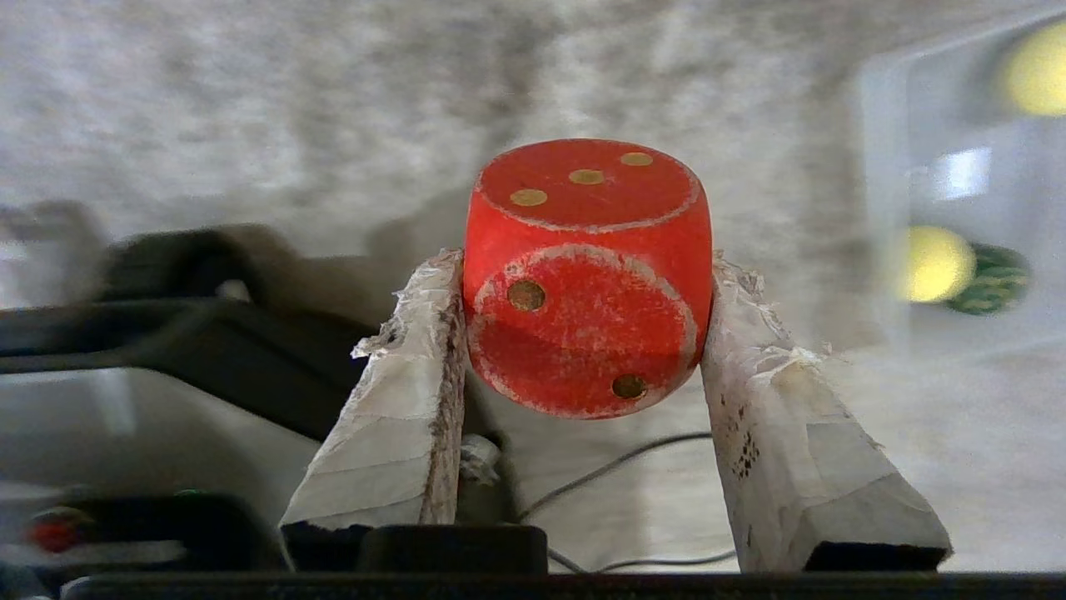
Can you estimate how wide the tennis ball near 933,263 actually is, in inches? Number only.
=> 2.4
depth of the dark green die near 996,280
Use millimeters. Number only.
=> 451
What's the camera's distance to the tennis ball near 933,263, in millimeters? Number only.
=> 440
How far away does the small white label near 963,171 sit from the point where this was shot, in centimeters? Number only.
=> 45.0
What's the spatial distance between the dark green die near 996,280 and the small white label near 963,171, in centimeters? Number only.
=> 9.7
